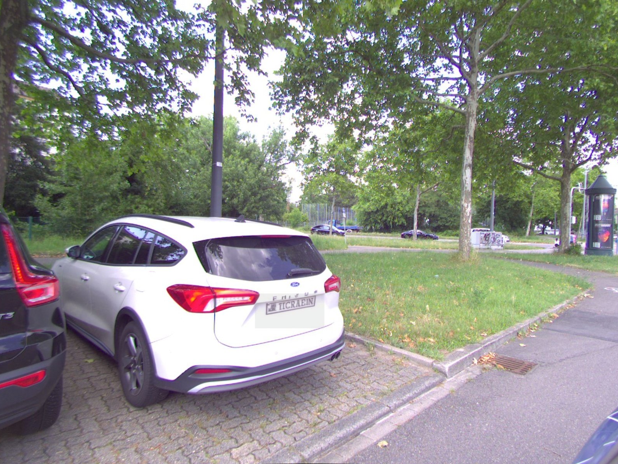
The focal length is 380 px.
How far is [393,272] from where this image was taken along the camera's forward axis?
32.2ft

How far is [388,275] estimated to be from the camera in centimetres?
935

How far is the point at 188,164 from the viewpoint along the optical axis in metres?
27.2

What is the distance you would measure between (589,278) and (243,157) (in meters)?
22.4

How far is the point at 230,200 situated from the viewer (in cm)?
2481

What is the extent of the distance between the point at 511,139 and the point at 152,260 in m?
23.8

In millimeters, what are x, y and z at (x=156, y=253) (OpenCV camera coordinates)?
(-1293, 172, 3254)

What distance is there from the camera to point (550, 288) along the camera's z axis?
8.44 meters

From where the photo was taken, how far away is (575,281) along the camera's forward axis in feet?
31.8

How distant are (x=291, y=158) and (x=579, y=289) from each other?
2113 centimetres

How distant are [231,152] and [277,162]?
3.34m

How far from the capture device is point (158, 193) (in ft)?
65.5

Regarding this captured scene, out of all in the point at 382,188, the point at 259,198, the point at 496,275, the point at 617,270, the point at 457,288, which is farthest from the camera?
the point at 382,188

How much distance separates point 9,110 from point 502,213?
70.1 meters

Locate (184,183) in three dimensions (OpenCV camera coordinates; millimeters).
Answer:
(-8455, -3170, 25912)

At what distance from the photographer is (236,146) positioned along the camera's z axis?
90.2ft

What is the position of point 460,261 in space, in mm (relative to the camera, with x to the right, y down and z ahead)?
(5013, 952, 12677)

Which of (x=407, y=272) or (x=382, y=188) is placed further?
(x=382, y=188)

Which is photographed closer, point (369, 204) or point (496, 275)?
point (496, 275)

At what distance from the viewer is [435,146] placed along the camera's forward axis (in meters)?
18.2

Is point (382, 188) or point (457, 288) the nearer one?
point (457, 288)

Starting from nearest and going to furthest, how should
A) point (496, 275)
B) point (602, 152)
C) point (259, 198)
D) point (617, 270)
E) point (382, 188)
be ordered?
point (496, 275)
point (617, 270)
point (602, 152)
point (259, 198)
point (382, 188)

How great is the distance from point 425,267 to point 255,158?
20.5 metres
